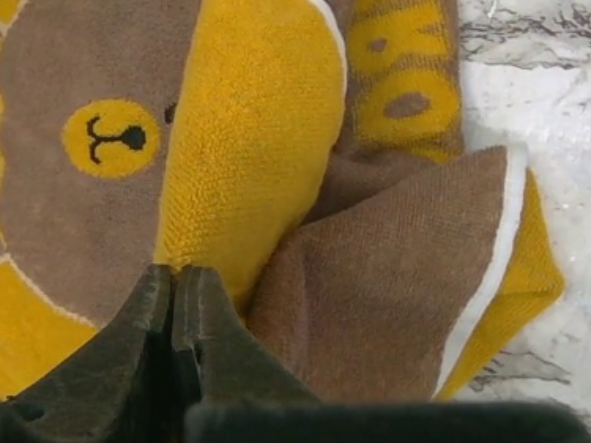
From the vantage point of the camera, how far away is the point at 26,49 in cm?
28.8

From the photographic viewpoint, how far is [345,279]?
9.02 inches

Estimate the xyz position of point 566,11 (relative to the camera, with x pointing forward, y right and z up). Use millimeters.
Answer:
(243, 92, 72)

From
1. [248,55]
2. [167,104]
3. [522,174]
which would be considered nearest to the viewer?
[248,55]

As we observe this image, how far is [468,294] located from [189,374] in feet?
0.508

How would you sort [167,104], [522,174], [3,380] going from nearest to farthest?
[522,174]
[167,104]
[3,380]

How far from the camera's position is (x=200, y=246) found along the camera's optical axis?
16.8 centimetres

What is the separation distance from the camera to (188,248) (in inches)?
6.54

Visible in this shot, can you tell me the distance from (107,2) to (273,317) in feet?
0.541

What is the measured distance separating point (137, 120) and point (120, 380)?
20.8cm

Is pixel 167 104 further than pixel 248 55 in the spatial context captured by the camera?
Yes

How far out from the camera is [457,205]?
228 mm

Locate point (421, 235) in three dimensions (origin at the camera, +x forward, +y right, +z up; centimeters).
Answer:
(22.9, 4.0, -0.4)

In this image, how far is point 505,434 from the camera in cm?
3.5

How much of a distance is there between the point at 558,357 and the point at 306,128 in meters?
0.123

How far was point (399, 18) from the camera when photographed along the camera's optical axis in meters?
0.245

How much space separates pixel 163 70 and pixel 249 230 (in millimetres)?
122

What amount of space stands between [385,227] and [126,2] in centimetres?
14.5

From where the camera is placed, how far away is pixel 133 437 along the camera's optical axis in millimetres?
60

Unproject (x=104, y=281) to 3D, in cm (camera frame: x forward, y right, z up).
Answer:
(28.4, -8.1, -2.5)

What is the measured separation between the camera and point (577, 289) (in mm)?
246

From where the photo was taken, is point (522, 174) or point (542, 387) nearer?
point (522, 174)
